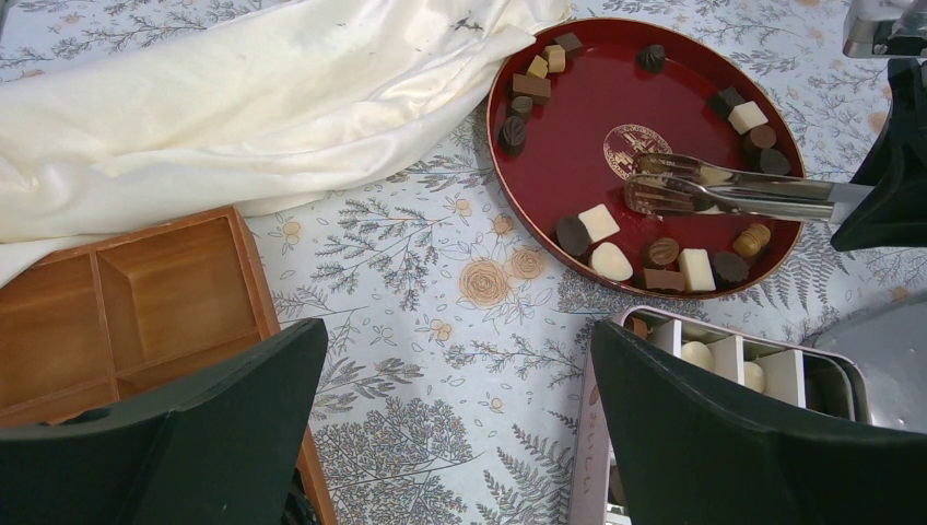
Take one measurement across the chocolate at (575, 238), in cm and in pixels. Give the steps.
Physical size ≈ 3.2 cm
Edges: (558, 221), (586, 249)
Apparent size = √((586 − 558)² + (249 − 221)²) = 40 px
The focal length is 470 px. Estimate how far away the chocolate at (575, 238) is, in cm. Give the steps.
Depth = focal length × physical size ÷ apparent size = 470 × 3.2 ÷ 40 = 37.6 cm
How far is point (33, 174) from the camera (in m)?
0.30
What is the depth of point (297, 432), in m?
0.12
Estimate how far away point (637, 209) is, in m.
0.41
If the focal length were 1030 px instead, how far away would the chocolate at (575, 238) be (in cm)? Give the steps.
Depth = focal length × physical size ÷ apparent size = 1030 × 3.2 ÷ 40 = 82.4 cm
